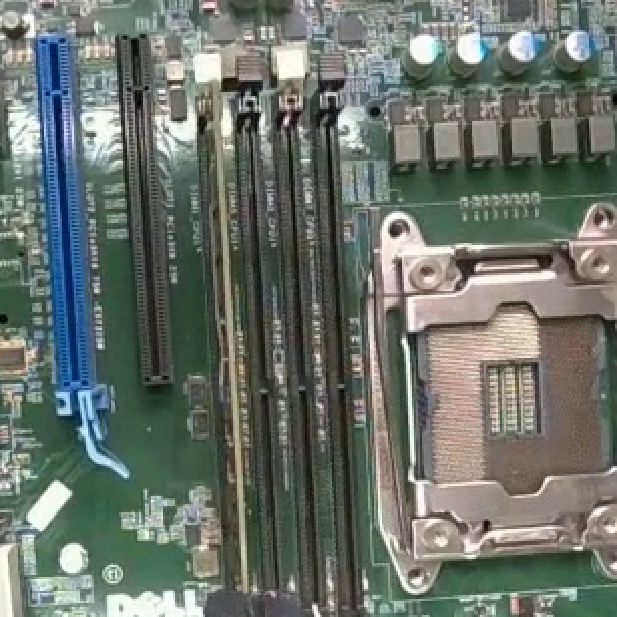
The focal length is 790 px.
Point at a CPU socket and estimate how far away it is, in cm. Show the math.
Pixel: (511, 451)
Edge pixels: (499, 246), (520, 553)
Span in pixels = √((520 - 499)² + (553 - 246)²) = 308 px
Actual span ≈ 8.2 cm
Depth = focal length · actual span / span in pixels = 790 · 8.2 / 308 = 21.0 cm
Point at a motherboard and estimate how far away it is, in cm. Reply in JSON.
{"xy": [218, 201], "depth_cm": 20.9}
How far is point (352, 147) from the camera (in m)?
0.211
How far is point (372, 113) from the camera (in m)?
0.211
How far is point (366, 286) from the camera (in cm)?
20.8
